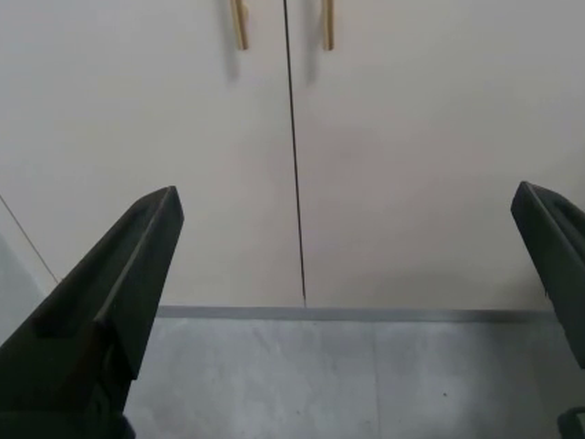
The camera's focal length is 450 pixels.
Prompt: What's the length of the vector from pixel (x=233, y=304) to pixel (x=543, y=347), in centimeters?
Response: 58

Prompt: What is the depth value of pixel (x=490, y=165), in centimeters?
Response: 55

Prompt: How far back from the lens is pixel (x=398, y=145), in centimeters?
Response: 53

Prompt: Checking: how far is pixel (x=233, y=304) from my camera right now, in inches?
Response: 31

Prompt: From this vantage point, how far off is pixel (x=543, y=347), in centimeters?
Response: 82

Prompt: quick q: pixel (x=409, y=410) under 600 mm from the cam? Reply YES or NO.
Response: NO

